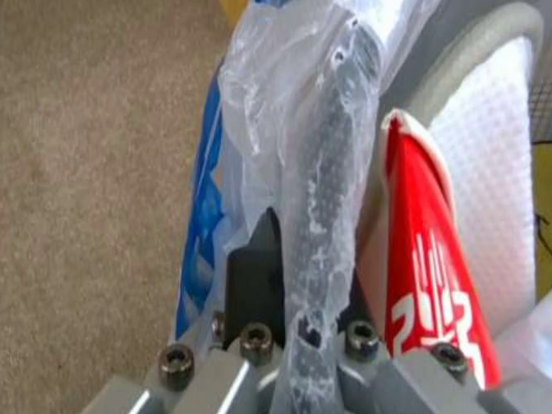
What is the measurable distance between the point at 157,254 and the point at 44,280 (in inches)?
4.37

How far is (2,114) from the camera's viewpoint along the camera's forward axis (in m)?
0.440

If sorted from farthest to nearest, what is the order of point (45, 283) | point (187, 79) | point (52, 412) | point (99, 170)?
point (187, 79) → point (99, 170) → point (45, 283) → point (52, 412)

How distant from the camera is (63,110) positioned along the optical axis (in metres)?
0.462

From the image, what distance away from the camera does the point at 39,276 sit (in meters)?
0.377

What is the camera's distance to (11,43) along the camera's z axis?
1.586 feet

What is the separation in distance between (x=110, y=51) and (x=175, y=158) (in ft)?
0.495

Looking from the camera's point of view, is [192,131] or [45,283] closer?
[45,283]

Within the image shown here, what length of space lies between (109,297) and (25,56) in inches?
10.58

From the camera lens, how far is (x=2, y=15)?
0.499 m

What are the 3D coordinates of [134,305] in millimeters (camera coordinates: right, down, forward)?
(-141, 74, 388)

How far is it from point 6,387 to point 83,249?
0.389ft

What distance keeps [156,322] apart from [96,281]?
0.069 metres

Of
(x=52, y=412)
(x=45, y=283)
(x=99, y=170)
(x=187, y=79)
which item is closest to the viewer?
(x=52, y=412)

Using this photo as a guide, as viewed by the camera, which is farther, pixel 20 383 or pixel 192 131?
pixel 192 131

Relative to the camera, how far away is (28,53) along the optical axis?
484 millimetres

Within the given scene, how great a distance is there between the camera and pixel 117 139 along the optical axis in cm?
46.2

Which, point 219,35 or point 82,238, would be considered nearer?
point 82,238

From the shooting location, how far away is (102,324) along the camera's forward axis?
373 millimetres

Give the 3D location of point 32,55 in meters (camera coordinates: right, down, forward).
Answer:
(-0.301, -0.141, 0.484)

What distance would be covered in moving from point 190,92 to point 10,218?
0.777 ft

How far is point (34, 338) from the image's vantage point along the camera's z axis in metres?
0.352

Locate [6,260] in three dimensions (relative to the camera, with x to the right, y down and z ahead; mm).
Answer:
(-265, 39, 374)
